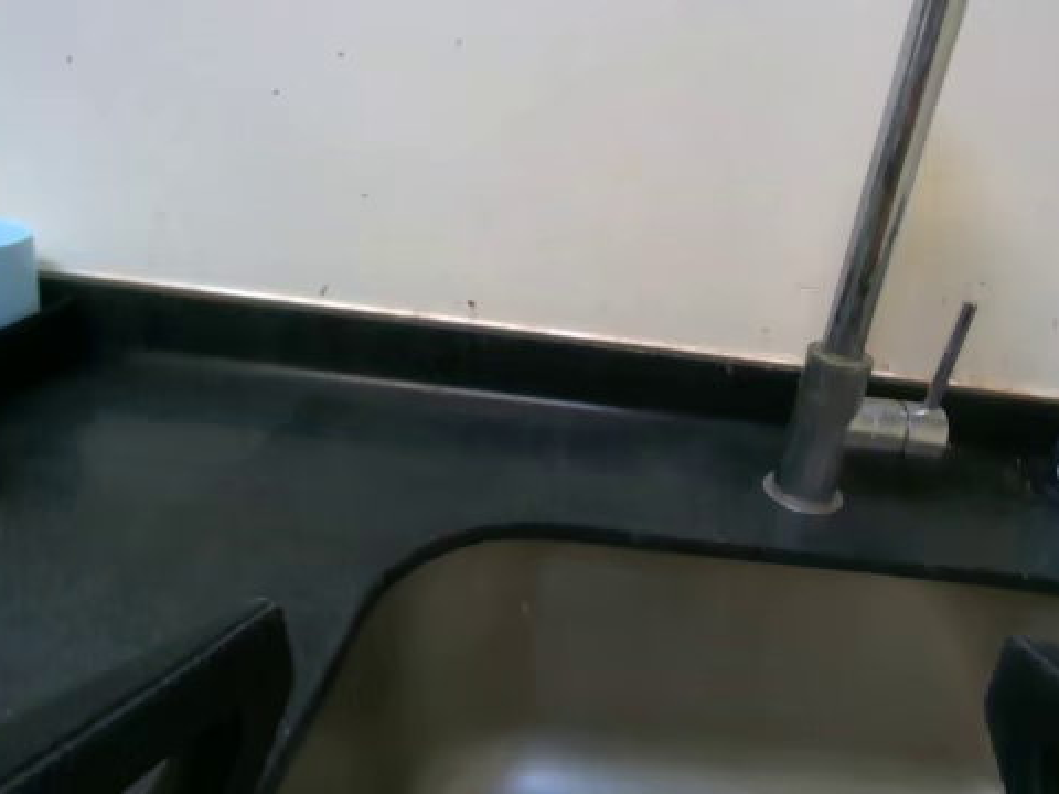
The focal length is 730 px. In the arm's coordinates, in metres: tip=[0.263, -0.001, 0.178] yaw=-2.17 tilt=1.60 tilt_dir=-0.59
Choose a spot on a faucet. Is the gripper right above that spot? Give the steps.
Faucet: pixel (841, 420)
Going straight down, the gripper lands: below the picture
Offset right in the picture ~ 0.120 m
Offset up in the picture ~ 0.290 m
Picture right, in the arm's axes = (cos(yaw), sin(yaw)) = (cos(-2.17), sin(-2.17)) = (-0.564, -0.826)
Picture up, in the arm's axes = (-sin(yaw), cos(yaw)) = (0.826, -0.564)
Move = offset right * picture right + offset up * picture up = 0.120 * (-0.564, -0.826) + 0.290 * (0.826, -0.564) = (0.172, -0.263) m
Target = tip + move = (0.263, -0.001) + (0.172, -0.263) = (0.435, -0.264) m
Length of the move = sqrt(0.172**2 + (-0.263)**2) = 0.314 m
Lined up (within 0.02 m)? 0.314 >= 0.02, so no
